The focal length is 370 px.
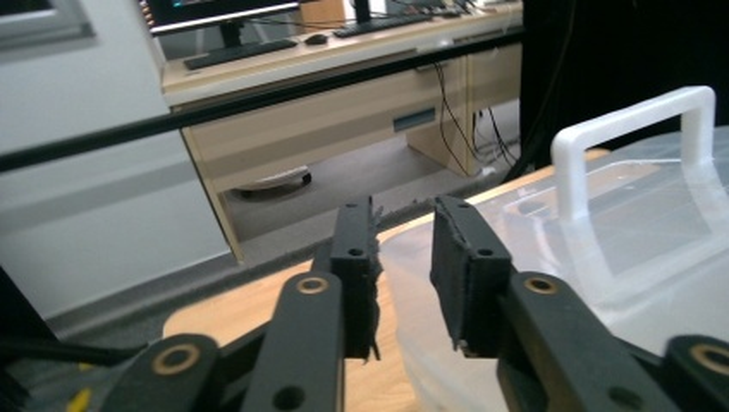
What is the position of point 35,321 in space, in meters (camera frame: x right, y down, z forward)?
(-0.923, 0.330, 1.038)

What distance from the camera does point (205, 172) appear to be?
133.4 cm

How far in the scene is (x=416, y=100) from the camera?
157.3 cm

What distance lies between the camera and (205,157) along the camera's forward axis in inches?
51.85

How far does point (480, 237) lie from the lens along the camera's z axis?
8.1 centimetres

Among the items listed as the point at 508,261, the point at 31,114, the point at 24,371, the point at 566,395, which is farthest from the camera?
the point at 24,371

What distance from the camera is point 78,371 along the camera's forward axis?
3.786 feet

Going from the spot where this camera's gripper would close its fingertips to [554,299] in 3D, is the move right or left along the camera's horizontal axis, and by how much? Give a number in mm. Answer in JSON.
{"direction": "right", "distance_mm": 23}

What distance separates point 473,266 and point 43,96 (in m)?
1.364

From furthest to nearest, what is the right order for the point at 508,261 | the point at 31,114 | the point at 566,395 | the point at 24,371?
the point at 24,371, the point at 31,114, the point at 508,261, the point at 566,395

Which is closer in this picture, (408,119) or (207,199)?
(207,199)

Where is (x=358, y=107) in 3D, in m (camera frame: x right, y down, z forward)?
(-0.021, -0.387, 1.478)

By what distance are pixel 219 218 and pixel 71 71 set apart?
0.630 metres

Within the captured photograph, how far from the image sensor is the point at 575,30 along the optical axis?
1286 millimetres

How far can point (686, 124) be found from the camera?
9.13 inches

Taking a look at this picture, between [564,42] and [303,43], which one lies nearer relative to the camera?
[564,42]

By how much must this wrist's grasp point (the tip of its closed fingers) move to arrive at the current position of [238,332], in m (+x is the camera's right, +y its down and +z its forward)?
(-0.162, 0.148, 0.336)

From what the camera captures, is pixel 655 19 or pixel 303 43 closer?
pixel 655 19

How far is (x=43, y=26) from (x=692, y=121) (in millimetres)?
1347

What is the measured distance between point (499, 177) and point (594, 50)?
0.651 metres

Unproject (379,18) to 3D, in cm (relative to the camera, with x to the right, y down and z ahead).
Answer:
(7.0, -86.1, 170.7)

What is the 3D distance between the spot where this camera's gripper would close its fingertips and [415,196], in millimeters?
1644

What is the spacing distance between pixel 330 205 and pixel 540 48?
1085 mm

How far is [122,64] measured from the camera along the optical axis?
42.33 inches

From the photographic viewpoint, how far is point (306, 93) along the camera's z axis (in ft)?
3.426

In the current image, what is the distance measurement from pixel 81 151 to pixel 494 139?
162.4 centimetres

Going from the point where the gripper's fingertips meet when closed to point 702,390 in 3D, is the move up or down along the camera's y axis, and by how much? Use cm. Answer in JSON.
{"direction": "down", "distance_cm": 1.9}
